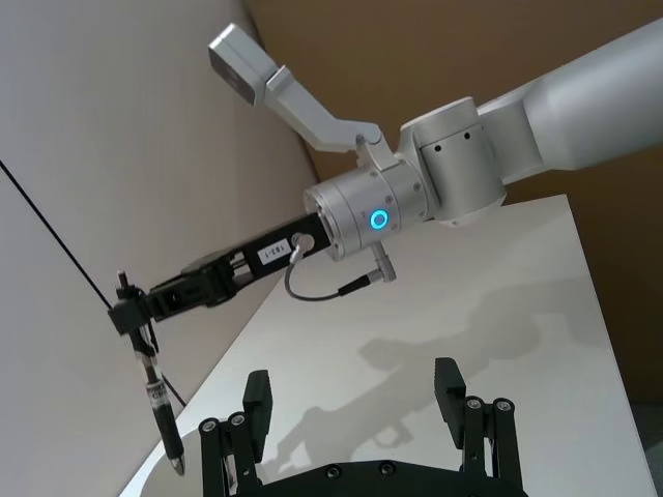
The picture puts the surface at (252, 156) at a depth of 0.722 m.
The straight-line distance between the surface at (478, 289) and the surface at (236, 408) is 0.345 m.
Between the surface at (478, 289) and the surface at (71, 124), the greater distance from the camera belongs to the surface at (478, 289).
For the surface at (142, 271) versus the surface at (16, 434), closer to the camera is the surface at (16, 434).
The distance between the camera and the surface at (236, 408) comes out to 0.486 m.
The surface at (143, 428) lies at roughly 0.468 m from the camera.
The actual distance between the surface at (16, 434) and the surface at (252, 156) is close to 0.504 m.
